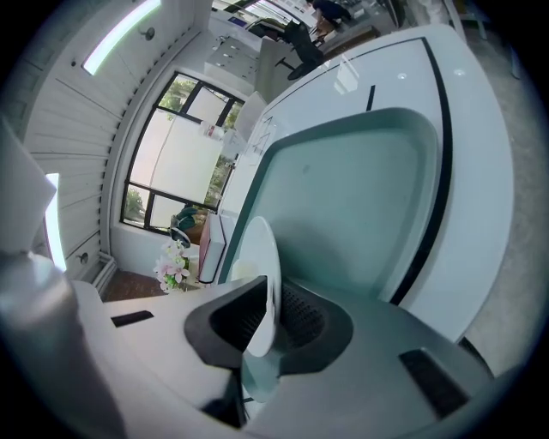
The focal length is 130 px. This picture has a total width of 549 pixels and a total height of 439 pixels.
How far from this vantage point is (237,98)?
232.1 centimetres

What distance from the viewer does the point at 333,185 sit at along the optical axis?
0.114 m

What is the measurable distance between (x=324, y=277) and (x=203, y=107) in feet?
11.628

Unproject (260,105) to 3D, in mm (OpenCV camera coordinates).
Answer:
(-63, -571, 553)

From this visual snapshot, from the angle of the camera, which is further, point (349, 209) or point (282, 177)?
point (282, 177)

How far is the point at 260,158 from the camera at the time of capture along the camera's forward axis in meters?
0.311

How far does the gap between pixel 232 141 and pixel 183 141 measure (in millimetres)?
1218

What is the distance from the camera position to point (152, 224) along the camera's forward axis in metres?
2.386

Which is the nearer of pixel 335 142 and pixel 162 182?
pixel 335 142

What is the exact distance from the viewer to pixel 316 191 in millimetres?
130

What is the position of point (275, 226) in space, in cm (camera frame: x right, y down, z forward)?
(0.4, 1.4, 17.3)

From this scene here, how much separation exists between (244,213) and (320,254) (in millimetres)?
182

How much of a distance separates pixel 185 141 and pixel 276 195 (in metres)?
3.164

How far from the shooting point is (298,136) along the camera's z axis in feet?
0.548

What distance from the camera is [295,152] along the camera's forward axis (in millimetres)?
181

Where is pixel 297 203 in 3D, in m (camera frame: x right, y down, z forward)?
(0.029, -0.015, 0.150)

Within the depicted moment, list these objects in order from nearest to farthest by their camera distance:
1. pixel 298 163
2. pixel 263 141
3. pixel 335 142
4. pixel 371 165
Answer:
pixel 371 165, pixel 335 142, pixel 298 163, pixel 263 141

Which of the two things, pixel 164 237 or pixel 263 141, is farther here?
pixel 164 237

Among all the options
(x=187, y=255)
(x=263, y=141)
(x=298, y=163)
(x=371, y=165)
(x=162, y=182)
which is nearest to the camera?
(x=371, y=165)

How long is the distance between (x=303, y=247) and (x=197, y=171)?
3108 millimetres

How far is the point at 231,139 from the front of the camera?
2.063 m

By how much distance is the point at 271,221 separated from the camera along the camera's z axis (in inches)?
7.26

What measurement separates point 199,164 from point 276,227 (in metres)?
3.067
